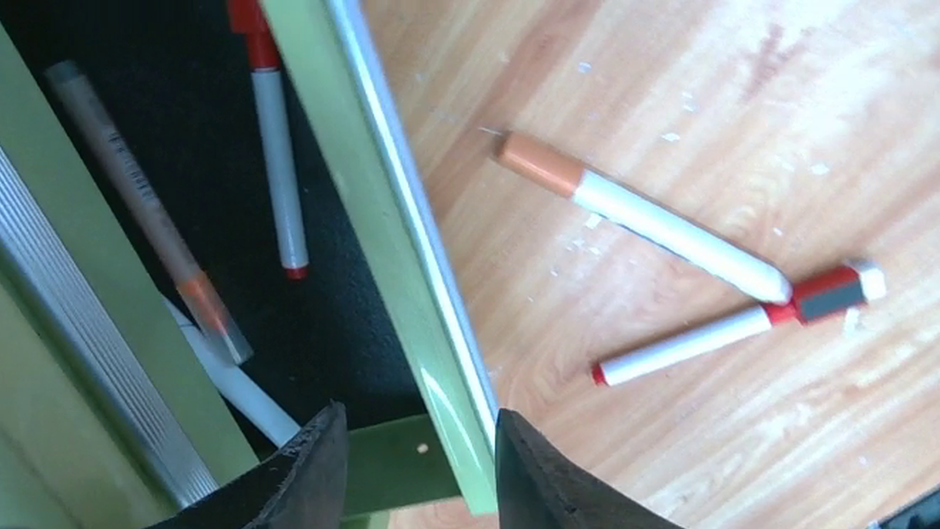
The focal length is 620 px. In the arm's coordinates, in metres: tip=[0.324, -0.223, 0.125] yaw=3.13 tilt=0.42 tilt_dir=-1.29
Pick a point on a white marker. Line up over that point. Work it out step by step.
White marker: at (529, 157)
Where the gripper would land: (437, 345)
Error right in the picture ≈ 0.024 m
Error up in the picture ≈ 0.043 m
Picture right, in the arm's axes = (cos(yaw), sin(yaw)) = (cos(3.13), sin(3.13)) = (-1.000, 0.012)
Picture up, in the arm's axes = (-sin(yaw), cos(yaw)) = (-0.012, -1.000)
Move = error right × picture right + error up × picture up = 0.024 × (-1.000, 0.012) + 0.043 × (-0.012, -1.000) = (-0.025, -0.043) m
Goal = tip + move = (0.324, -0.223) + (-0.025, -0.043) = (0.299, -0.266) m
Length of the move = √((-0.025)² + (-0.043)²) = 0.050 m
Lined up before moving (within 0.02 m)? 0.050 ≥ 0.02, so no
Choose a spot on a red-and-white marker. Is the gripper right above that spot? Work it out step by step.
Red-and-white marker: at (844, 287)
Where the gripper would land: (437, 345)
Error right in the picture ≈ 0.145 m
Error up in the picture ≈ 0.000 m
Picture right, in the arm's axes = (cos(yaw), sin(yaw)) = (cos(3.13), sin(3.13)) = (-1.000, 0.012)
Picture up, in the arm's axes = (-sin(yaw), cos(yaw)) = (-0.012, -1.000)
Move = error right × picture right + error up × picture up = 0.145 × (-1.000, 0.012) + 0.000 × (-0.012, -1.000) = (-0.145, 0.002) m
Goal = tip + move = (0.324, -0.223) + (-0.145, 0.002) = (0.179, -0.221) m
Length of the move = √((-0.145)² + 0.002²) = 0.145 m
Lined up (within 0.02 m)? 0.145 ≥ 0.02, so no
